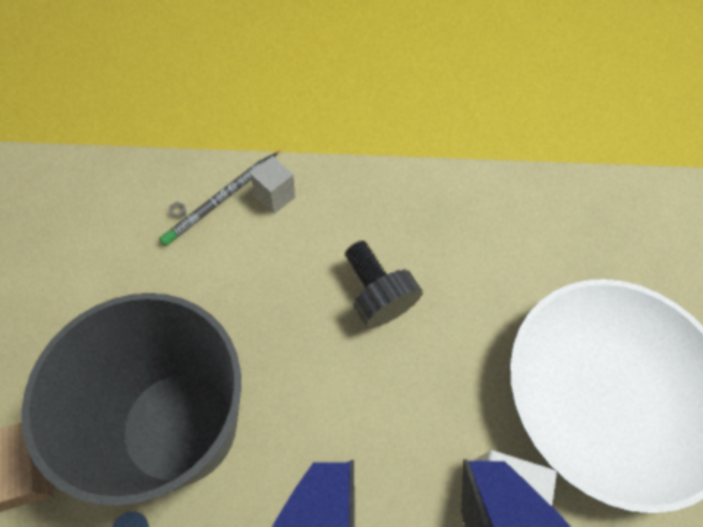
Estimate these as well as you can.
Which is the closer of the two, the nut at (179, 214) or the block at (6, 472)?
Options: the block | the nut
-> the block
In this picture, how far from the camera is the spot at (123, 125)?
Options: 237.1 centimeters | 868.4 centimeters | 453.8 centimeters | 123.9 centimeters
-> 123.9 centimeters
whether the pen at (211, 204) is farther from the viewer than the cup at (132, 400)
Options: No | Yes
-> Yes
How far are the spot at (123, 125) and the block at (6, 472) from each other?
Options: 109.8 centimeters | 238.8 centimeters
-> 109.8 centimeters
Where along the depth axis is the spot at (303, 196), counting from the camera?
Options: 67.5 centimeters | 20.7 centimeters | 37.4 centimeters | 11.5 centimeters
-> 37.4 centimeters
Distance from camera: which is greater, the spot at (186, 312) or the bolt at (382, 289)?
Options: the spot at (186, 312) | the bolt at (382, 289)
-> the bolt at (382, 289)
